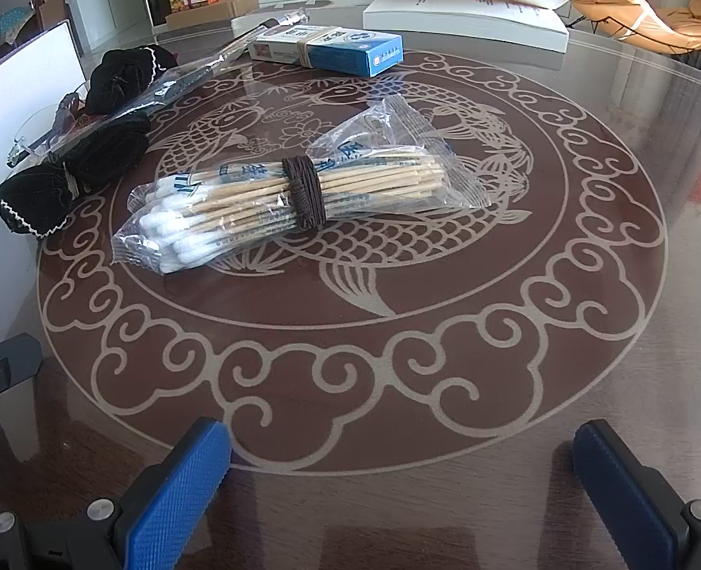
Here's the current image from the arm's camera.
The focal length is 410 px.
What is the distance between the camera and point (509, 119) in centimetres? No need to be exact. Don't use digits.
Twenty-two centimetres

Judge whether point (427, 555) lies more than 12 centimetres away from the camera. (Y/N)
N

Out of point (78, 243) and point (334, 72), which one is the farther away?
Point (334, 72)

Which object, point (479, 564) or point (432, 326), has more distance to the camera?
Point (432, 326)

